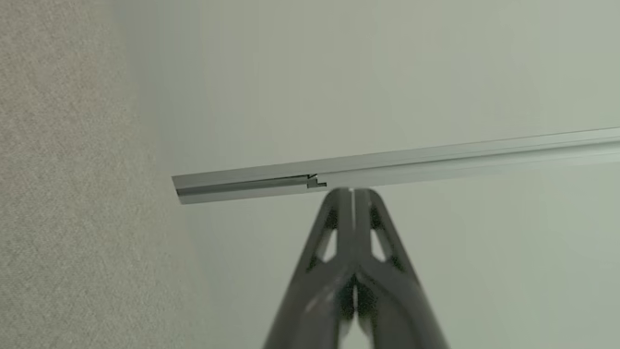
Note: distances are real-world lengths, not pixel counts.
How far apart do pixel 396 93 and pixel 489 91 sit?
0.139m

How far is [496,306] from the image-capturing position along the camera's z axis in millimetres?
842

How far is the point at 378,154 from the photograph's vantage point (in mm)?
725

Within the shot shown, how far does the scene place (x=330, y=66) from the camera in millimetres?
639

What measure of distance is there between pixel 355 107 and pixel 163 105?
0.279 meters

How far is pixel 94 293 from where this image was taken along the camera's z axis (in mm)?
295

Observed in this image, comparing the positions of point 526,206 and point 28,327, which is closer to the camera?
point 28,327

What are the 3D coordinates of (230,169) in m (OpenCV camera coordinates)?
(-0.127, -0.009, 0.748)

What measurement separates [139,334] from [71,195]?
0.408 ft

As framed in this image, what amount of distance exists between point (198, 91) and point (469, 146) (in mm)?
417

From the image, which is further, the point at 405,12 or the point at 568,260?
the point at 568,260

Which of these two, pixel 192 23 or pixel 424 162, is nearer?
pixel 192 23

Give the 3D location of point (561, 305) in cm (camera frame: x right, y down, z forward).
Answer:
(47.5, 25.0, 83.2)

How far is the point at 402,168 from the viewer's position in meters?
0.710

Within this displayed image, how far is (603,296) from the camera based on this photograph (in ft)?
2.676

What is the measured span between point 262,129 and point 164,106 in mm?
143

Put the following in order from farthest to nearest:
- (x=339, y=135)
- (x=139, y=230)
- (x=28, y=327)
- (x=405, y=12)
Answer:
1. (x=339, y=135)
2. (x=405, y=12)
3. (x=139, y=230)
4. (x=28, y=327)

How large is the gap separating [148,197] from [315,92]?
1.100 feet

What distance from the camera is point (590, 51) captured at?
1.923 ft

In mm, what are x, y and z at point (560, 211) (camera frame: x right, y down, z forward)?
(415, 64, 720)

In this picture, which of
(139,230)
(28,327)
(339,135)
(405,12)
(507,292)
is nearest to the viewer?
(28,327)

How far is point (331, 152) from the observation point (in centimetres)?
72.8

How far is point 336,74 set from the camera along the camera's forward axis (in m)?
0.645
